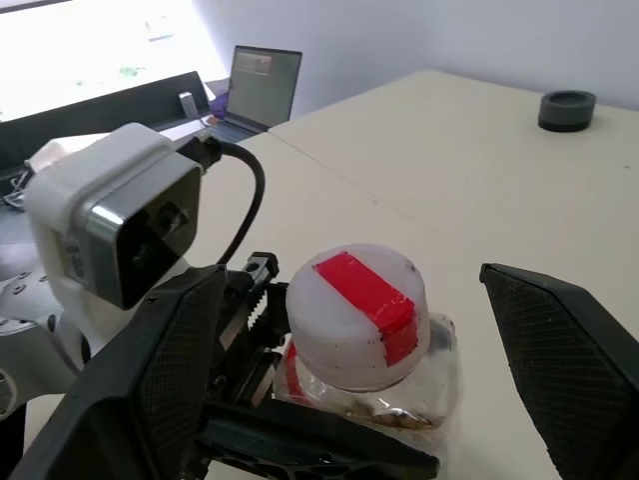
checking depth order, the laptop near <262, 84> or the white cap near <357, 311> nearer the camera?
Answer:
the white cap
